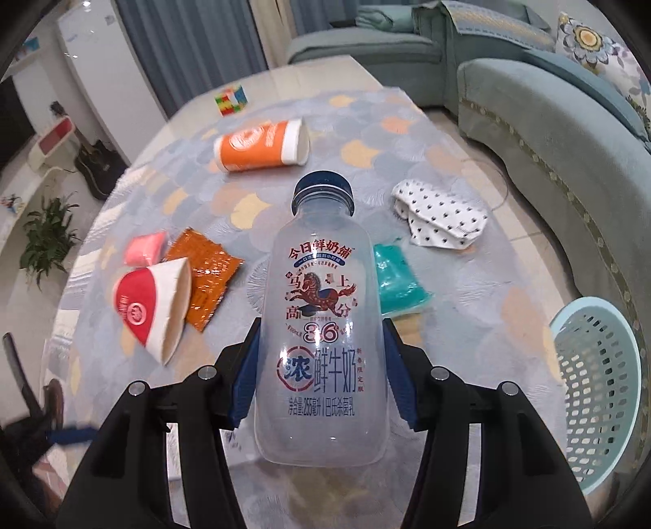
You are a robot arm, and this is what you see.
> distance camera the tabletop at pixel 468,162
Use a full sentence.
The z-distance from the camera to the tabletop at pixel 468,162 is 81.8 cm.
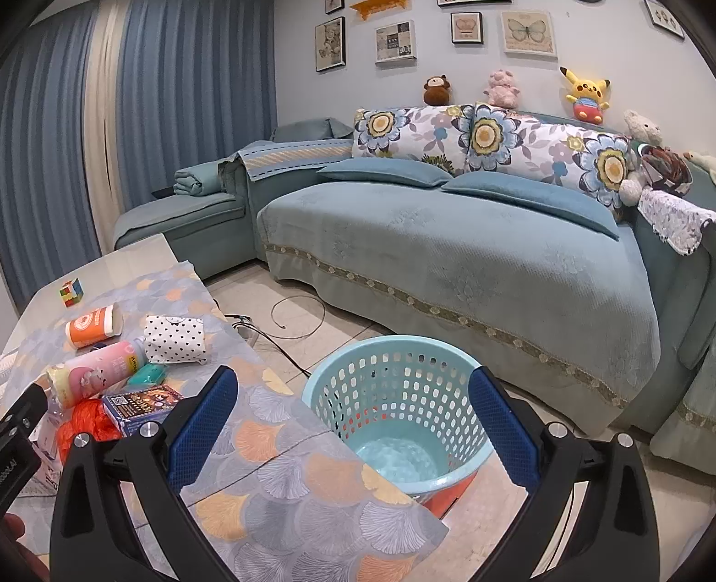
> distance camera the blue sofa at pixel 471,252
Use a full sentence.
The z-distance from the camera to the blue sofa at pixel 471,252 is 63.1 cm.
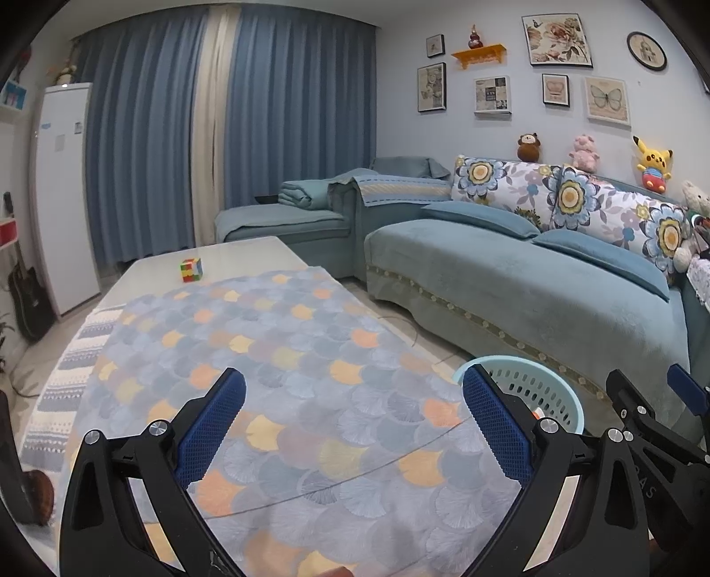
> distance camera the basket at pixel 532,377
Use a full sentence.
The z-distance from the camera to the basket at pixel 532,377 is 46.4 cm.
